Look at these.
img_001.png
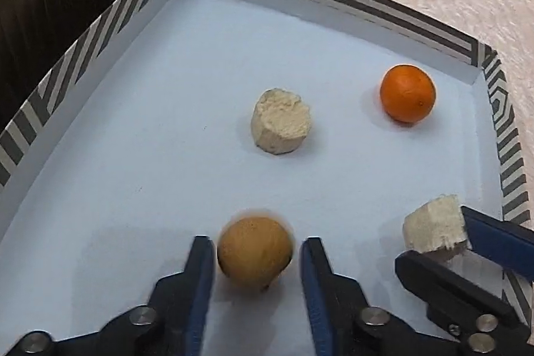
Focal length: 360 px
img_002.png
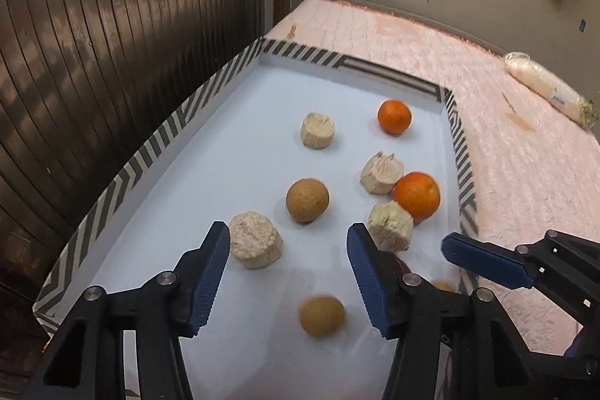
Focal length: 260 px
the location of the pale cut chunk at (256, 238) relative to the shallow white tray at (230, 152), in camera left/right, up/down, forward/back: 1.1 inches to the right, 2.0 inches down and 2.6 inches back
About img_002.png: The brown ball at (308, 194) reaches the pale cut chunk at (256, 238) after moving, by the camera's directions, 1.1 inches to the left, 0.9 inches down and 0.7 inches back.
